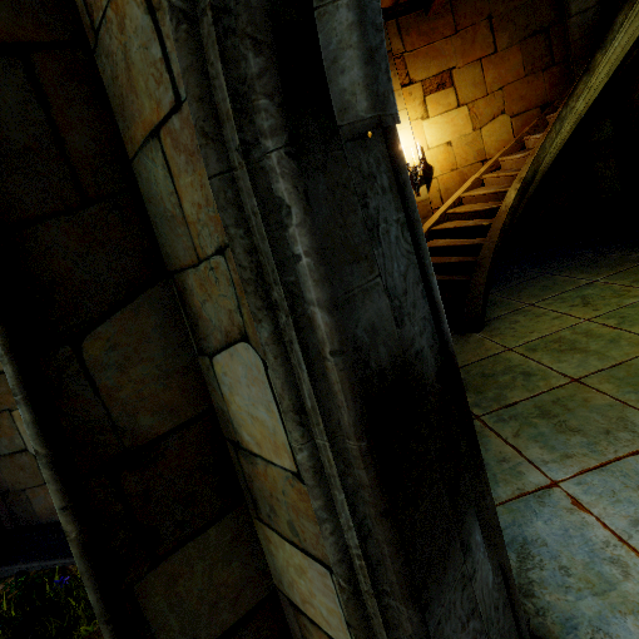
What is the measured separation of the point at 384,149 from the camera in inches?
51.9

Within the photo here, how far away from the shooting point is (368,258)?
122cm

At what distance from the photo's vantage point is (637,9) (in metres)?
5.29

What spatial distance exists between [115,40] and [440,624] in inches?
91.9

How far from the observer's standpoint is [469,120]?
8.55m

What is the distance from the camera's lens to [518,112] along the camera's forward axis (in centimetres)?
837

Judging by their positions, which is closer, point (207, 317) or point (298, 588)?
point (207, 317)

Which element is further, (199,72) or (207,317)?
(207,317)

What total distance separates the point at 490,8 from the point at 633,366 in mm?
7400

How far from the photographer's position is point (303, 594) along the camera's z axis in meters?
1.88

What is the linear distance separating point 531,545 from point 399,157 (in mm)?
2796

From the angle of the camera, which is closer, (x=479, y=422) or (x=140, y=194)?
(x=140, y=194)

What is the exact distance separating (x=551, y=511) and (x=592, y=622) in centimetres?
78

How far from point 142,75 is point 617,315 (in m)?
6.12

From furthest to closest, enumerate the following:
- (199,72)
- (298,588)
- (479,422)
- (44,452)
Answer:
1. (479,422)
2. (298,588)
3. (44,452)
4. (199,72)

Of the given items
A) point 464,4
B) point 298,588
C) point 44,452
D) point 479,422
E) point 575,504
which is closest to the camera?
point 44,452

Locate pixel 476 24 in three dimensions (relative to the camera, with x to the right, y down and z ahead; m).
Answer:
(3.05, -5.79, 8.01)

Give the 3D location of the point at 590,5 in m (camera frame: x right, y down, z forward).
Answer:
(4.74, -5.52, 7.30)

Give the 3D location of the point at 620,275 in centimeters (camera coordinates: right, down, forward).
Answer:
(475, -71, 664)

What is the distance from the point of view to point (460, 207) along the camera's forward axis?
27.5 feet

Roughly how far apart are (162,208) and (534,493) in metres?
3.33

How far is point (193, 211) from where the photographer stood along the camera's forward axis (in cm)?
139

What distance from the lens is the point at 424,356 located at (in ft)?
4.70
